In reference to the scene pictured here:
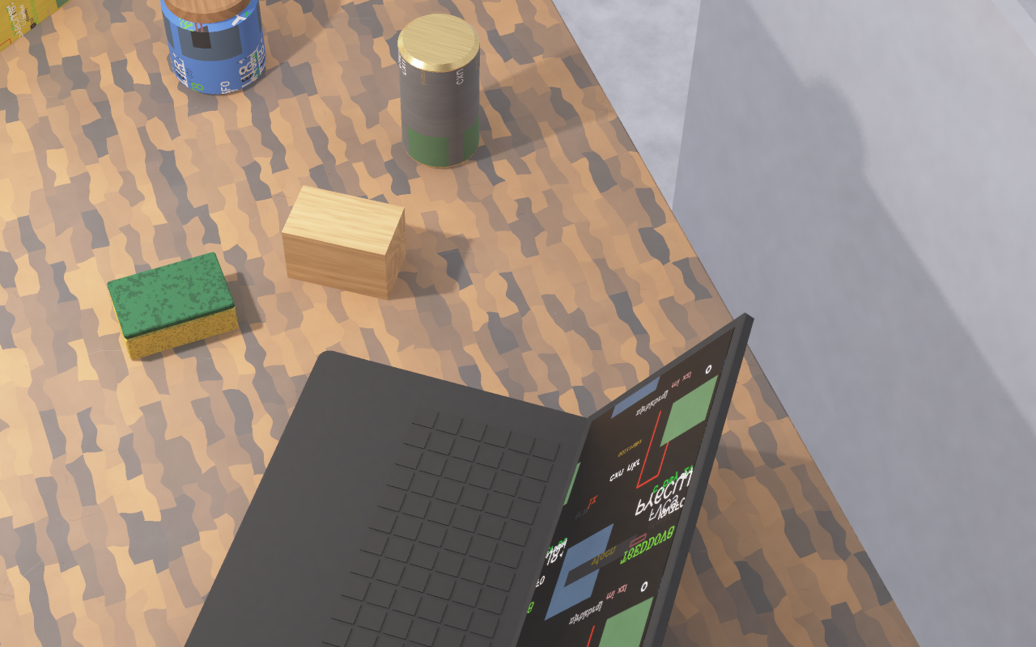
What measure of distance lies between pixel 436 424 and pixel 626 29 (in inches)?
58.72

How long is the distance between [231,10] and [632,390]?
1.591 feet

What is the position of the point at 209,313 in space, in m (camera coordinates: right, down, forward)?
(-0.238, -0.008, 1.366)

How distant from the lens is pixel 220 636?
4.011ft

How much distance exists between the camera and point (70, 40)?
5.199 feet

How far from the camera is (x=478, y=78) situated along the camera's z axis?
1.449 m

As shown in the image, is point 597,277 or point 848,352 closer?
point 597,277

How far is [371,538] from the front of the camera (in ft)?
4.169

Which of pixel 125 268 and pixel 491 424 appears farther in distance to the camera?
pixel 125 268

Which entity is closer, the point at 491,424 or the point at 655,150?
the point at 491,424

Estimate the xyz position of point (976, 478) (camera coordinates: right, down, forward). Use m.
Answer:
(0.456, 0.154, 1.760)

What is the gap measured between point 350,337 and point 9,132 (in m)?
0.372

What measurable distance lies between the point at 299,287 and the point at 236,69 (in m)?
0.226

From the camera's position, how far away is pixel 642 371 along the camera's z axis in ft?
4.526

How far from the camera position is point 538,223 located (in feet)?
4.815

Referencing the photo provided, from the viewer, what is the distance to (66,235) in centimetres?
145.0

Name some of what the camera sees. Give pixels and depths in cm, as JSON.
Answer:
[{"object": "can", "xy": [439, 90], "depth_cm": 142.3}, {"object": "block", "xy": [345, 242], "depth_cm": 137.8}]

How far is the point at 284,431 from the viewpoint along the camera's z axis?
1.326 metres
